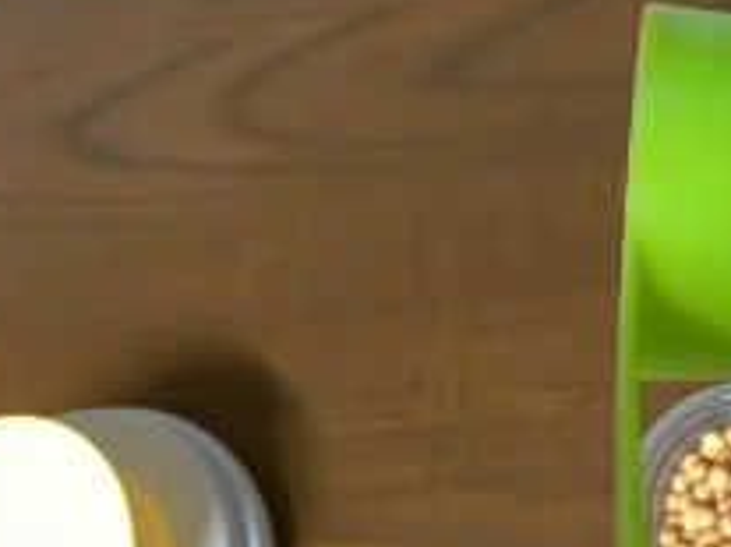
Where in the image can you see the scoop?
[729, 178]

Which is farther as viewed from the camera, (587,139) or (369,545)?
(587,139)

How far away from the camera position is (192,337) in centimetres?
53.2

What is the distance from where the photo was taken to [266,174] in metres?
0.553

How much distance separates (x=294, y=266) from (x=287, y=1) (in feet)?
0.479

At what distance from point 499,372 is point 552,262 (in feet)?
0.167

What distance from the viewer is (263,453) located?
1.616 ft

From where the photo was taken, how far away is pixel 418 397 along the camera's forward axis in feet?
1.549

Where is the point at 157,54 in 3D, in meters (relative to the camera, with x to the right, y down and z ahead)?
(-0.098, -0.107, 0.613)

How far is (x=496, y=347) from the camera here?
18.34 inches

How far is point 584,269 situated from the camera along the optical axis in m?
0.462

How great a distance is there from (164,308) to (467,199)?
0.485 feet

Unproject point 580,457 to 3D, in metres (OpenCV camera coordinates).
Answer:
(0.083, 0.070, 0.430)

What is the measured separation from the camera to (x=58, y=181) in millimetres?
605

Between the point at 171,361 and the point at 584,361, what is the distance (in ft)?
0.620

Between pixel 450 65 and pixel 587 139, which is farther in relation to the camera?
pixel 450 65

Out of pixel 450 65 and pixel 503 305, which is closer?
pixel 503 305

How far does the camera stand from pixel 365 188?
52.6cm
